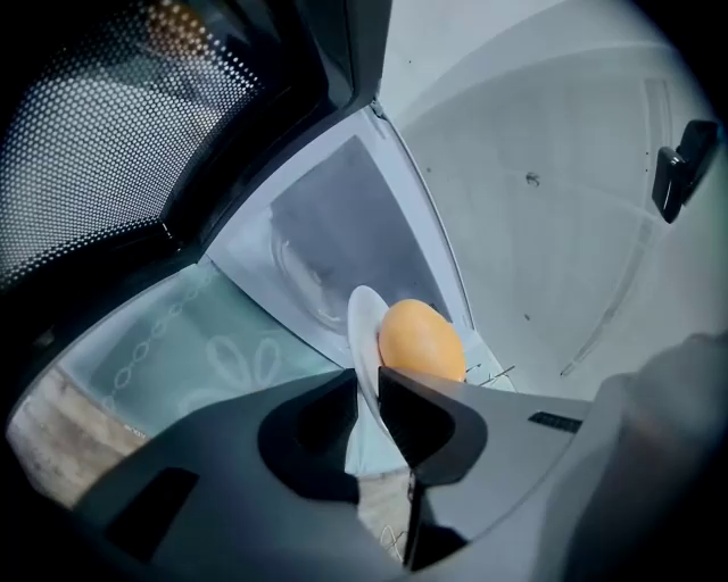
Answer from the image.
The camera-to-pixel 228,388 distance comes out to 12.9 centimetres.
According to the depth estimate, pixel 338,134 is 11.7 centimetres from the camera.
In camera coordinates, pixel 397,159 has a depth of 13.4 centimetres.
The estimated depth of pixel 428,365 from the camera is 11.0 centimetres.
